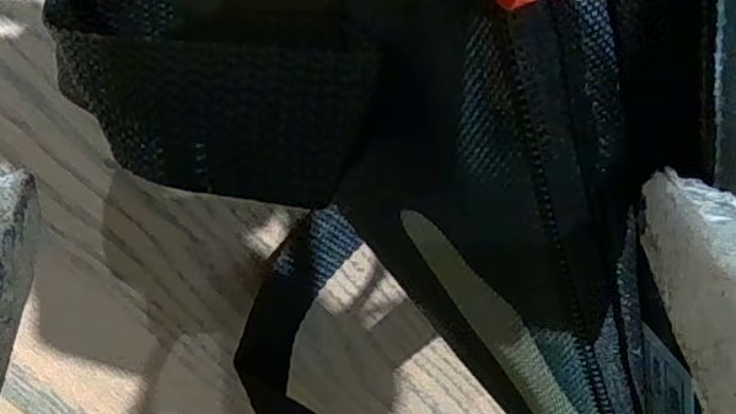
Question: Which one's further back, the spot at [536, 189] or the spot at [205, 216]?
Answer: the spot at [205, 216]

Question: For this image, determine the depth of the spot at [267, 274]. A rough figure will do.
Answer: 294 millimetres

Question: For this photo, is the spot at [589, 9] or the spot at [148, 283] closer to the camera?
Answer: the spot at [589, 9]

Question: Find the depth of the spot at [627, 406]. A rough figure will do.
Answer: 152 millimetres

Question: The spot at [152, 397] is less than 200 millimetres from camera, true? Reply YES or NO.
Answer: NO

